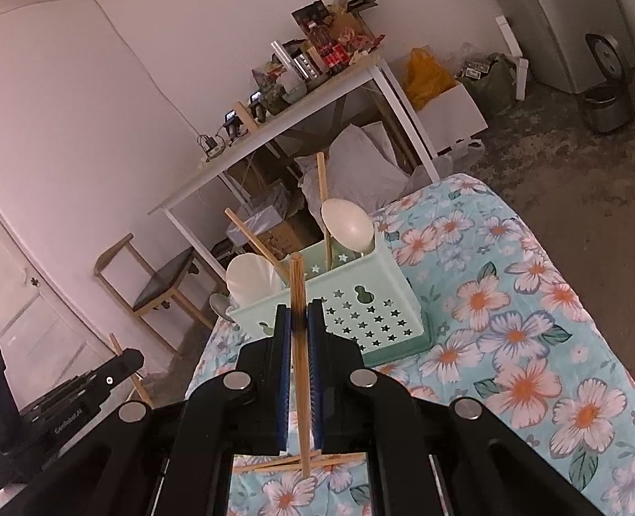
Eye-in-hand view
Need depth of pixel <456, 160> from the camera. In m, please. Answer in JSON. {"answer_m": 1.400}
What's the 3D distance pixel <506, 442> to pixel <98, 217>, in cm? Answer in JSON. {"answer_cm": 217.9}
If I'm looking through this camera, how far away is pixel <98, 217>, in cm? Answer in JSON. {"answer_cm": 173.9}
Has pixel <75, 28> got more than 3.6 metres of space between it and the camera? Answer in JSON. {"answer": false}
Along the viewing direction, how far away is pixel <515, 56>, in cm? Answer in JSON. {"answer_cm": 159.0}
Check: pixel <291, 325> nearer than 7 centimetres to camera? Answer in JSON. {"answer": false}
